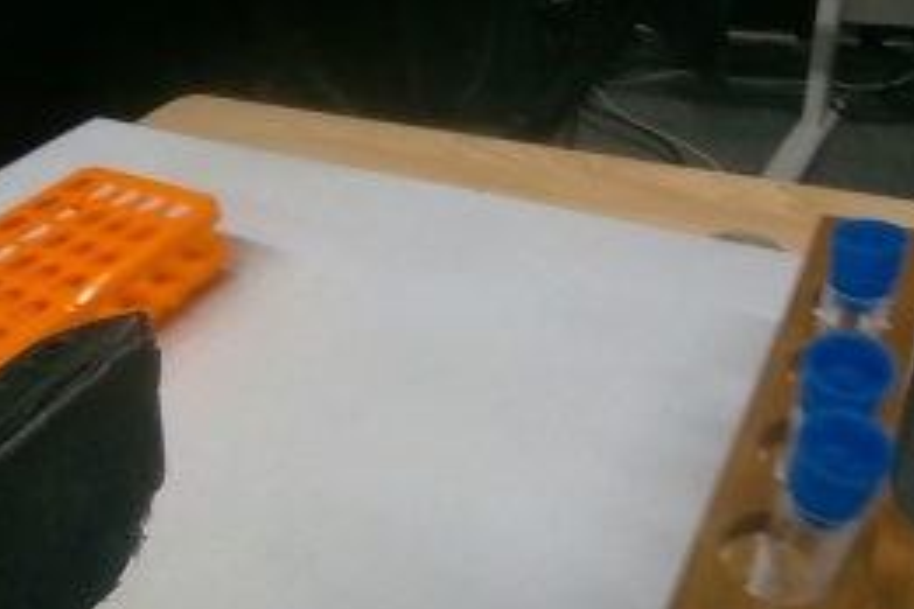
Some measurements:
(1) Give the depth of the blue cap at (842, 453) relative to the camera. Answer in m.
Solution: 0.135 meters
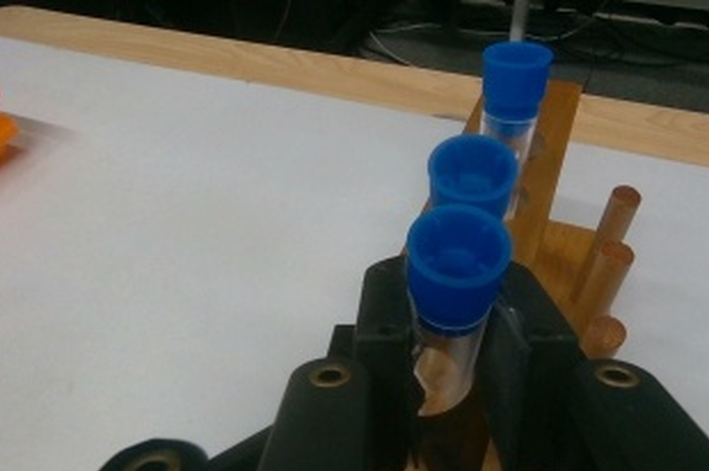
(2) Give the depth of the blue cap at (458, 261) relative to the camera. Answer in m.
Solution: 0.069 meters
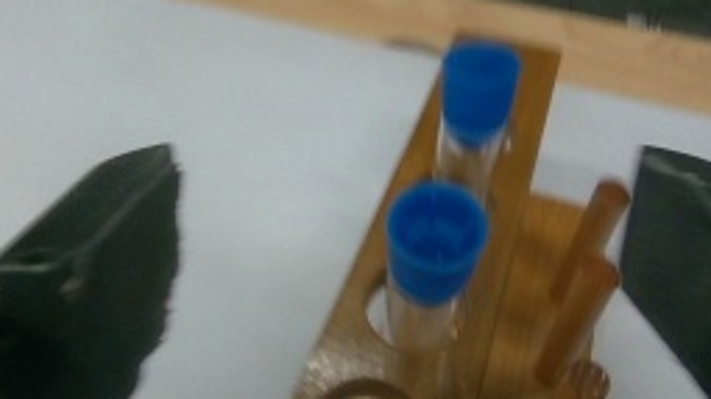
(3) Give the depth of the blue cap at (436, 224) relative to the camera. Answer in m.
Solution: 0.100 meters
